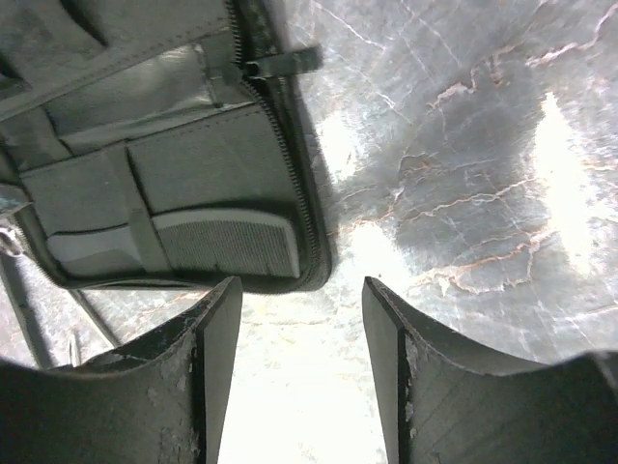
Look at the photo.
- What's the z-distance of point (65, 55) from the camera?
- That's 17.6cm.
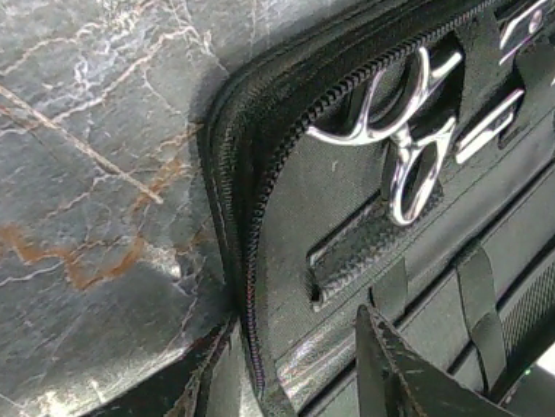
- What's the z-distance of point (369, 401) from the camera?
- That's 10.6cm.
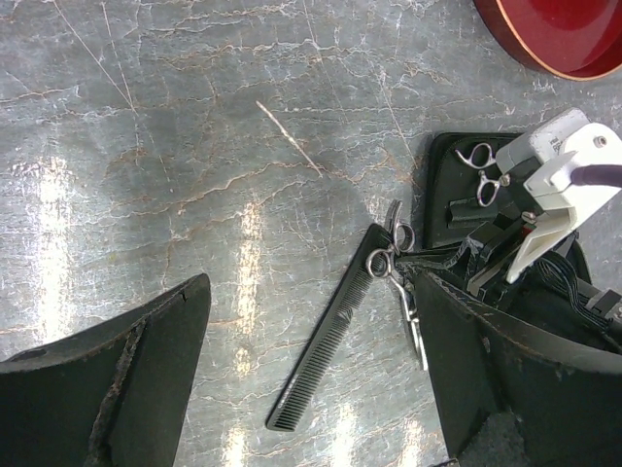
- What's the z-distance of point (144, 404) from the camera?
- That's 9.2cm.
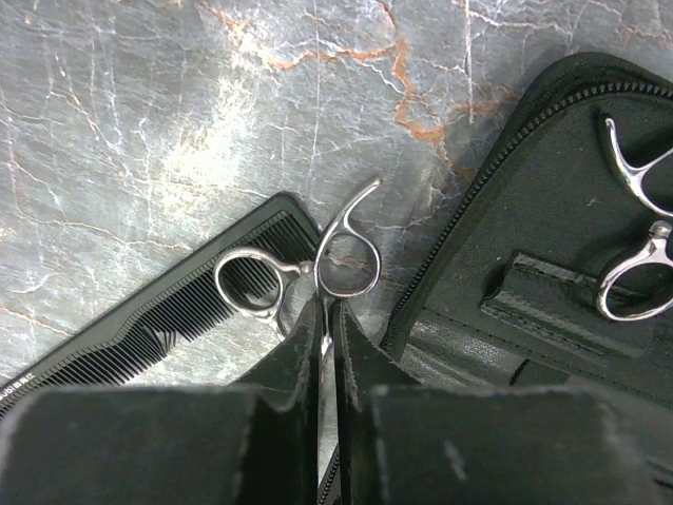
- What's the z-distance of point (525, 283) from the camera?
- That's 13.4cm.
